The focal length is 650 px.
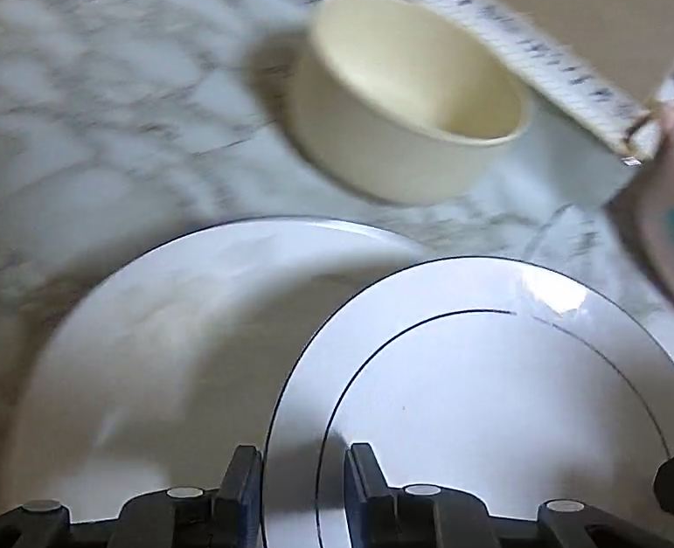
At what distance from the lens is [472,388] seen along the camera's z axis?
0.197 m

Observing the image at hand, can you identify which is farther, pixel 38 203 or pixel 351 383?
pixel 38 203

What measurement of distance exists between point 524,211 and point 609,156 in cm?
5.8

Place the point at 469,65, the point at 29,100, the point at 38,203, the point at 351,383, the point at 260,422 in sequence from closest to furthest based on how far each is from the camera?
1. the point at 351,383
2. the point at 260,422
3. the point at 38,203
4. the point at 29,100
5. the point at 469,65

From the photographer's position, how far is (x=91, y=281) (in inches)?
9.26

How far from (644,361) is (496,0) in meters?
0.225

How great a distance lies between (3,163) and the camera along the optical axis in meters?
0.252

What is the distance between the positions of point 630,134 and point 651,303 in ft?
0.323

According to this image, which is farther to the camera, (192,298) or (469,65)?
(469,65)

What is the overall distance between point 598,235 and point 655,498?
20.7cm

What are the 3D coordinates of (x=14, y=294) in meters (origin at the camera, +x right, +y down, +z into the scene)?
(-0.118, 0.007, 0.221)

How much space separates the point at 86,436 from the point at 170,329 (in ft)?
0.155

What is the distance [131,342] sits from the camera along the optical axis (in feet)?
0.641

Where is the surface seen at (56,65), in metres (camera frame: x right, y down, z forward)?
(-0.140, -0.107, 0.298)

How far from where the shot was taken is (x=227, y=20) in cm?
36.7

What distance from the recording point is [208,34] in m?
0.352

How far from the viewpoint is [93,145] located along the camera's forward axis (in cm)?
27.5

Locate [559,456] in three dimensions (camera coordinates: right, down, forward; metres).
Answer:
(0.072, 0.058, 0.196)

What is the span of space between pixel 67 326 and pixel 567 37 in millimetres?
292

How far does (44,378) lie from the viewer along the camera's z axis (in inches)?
6.68

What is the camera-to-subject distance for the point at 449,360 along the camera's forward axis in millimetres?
197

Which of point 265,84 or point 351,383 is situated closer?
point 351,383

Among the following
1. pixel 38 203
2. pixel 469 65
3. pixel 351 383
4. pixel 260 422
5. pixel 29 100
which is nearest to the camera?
pixel 351 383
